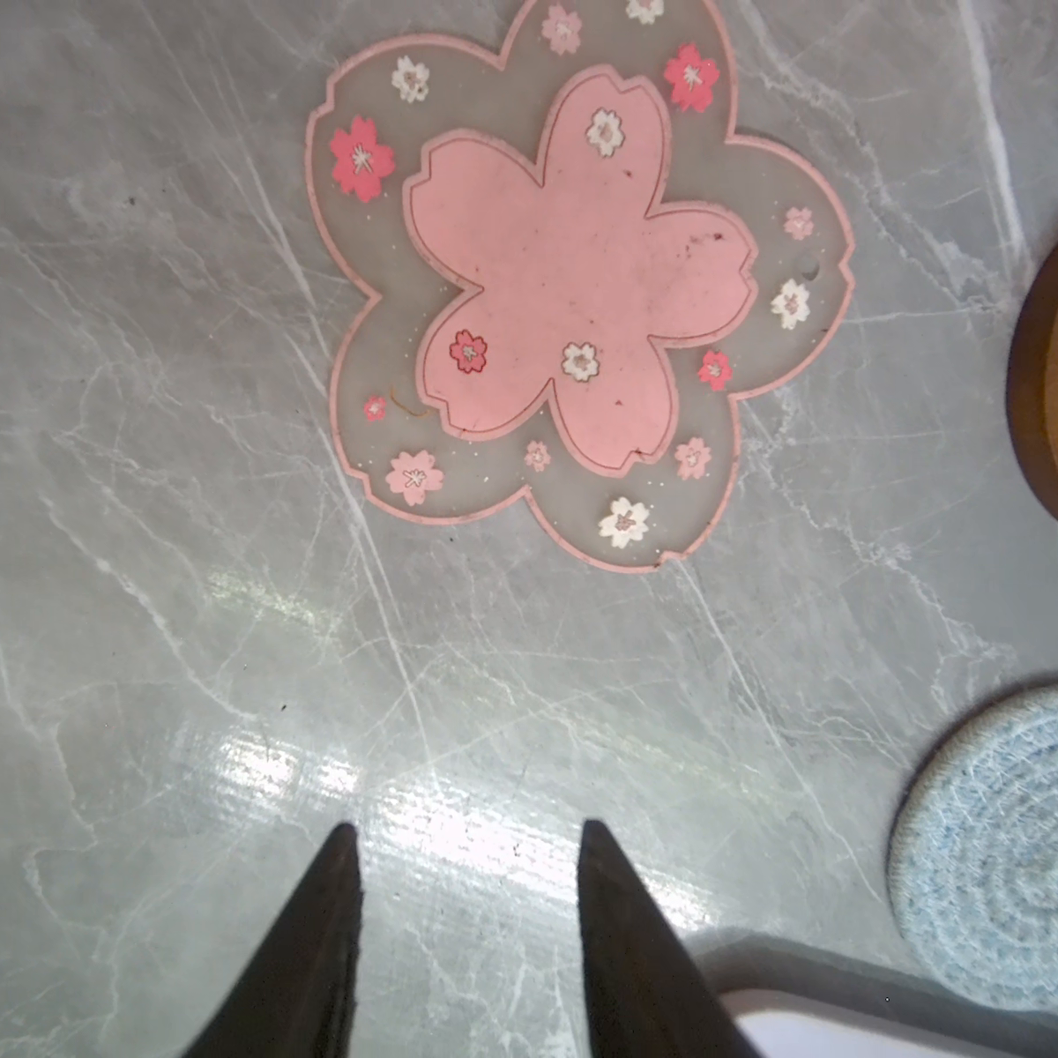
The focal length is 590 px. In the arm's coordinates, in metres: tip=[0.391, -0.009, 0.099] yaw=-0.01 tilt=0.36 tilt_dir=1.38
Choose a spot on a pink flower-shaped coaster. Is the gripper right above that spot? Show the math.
Pink flower-shaped coaster: at (593, 255)
Where the gripper would land: (445, 665)
Gap right in the image ≈ 0.042 m
Gap up in the image ≈ 0.111 m
Image right, in the arm's axes = (cos(yaw), sin(yaw)) = (cos(-0.01), sin(-0.01)) = (1.000, -0.010)
Image up, in the arm's axes = (-sin(yaw), cos(yaw)) = (0.010, 1.000)
Move = gap right × image right + gap up × image up = 0.042 × (1.000, -0.010) + 0.111 × (0.010, 1.000) = (0.043, 0.111) m
Goal = tip + move = (0.391, -0.009) + (0.043, 0.111) = (0.434, 0.102) m
Length of the move = √(0.043² + 0.111²) = 0.119 m
Lined up (within 0.02 m)? 0.119 ≥ 0.02, so no
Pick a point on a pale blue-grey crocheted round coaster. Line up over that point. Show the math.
Pale blue-grey crocheted round coaster: at (1046, 824)
Where the gripper would land: (445, 665)
Gap right in the image ≈ 0.197 m
Gap up in the image ≈ -0.054 m
Image right, in the arm's axes = (cos(yaw), sin(yaw)) = (cos(-0.01), sin(-0.01)) = (1.000, -0.010)
Image up, in the arm's axes = (-sin(yaw), cos(yaw)) = (0.010, 1.000)
Move = gap right × image right + gap up × image up = 0.197 × (1.000, -0.010) + (-0.054) × (0.010, 1.000) = (0.196, -0.056) m
Goal = tip + move = (0.391, -0.009) + (0.196, -0.056) = (0.587, -0.065) m
Length of the move = √(0.196² + (-0.056)²) = 0.204 m
Lined up before moving (within 0.02 m)? 0.204 ≥ 0.02, so no
